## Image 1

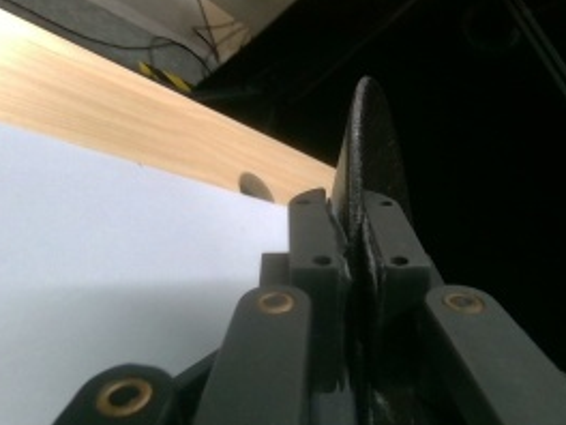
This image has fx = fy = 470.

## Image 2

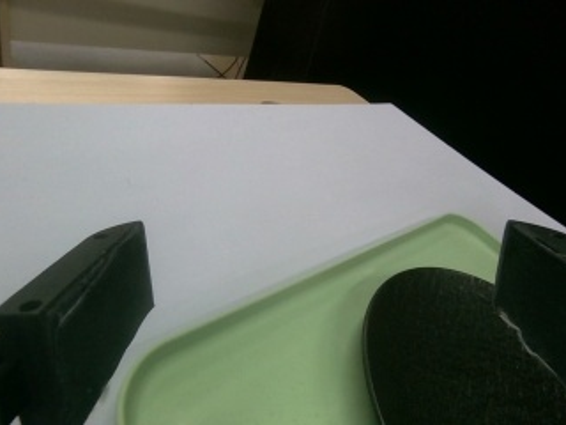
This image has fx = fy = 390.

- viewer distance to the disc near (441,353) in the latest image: 0.24 metres.
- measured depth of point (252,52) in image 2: 1.46 metres.
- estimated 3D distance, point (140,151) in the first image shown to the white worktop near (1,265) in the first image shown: 0.15 metres.
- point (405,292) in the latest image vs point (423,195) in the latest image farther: Point (423,195) in the latest image.
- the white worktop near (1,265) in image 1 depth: 0.19 metres.
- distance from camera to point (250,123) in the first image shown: 1.62 metres.
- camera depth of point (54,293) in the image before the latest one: 0.20 metres.
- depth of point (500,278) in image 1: 1.14 metres.
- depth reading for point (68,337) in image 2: 0.06 metres.
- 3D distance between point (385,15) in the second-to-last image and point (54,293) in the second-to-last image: 1.33 metres.
